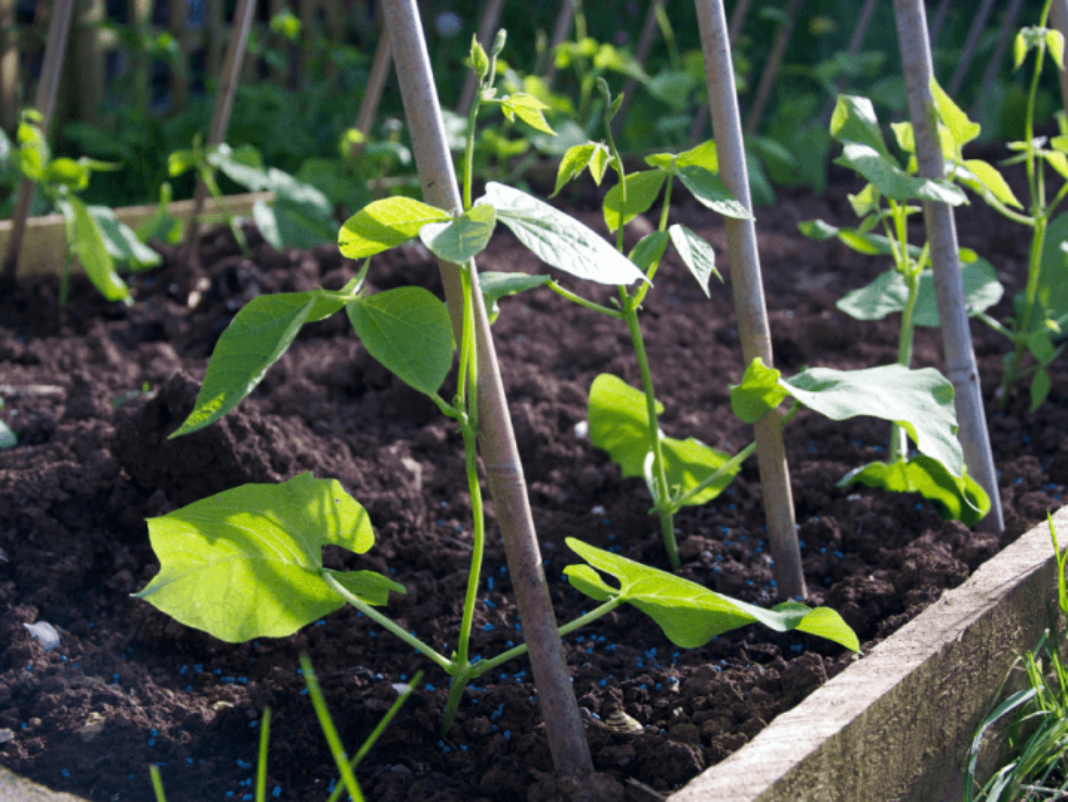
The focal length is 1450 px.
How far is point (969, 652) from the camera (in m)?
0.49
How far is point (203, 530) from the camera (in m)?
0.43
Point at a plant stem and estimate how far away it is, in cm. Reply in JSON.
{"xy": [388, 622], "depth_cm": 44.3}
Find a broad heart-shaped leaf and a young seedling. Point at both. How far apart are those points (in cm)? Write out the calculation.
Broad heart-shaped leaf: at (692, 601), depth: about 44.1 cm
Young seedling: at (412, 339), depth: about 40.5 cm
Difference across the image: about 11.4 cm
Depth difference = 44.1 - 40.5 = 3.6 cm
Total distance = sqrt(difference across the image^2 + depth difference^2) = sqrt(11.4^2 + 3.6^2) = 12.0 cm
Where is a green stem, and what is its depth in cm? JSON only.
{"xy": [560, 631], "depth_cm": 45.6}
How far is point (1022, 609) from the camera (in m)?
0.52
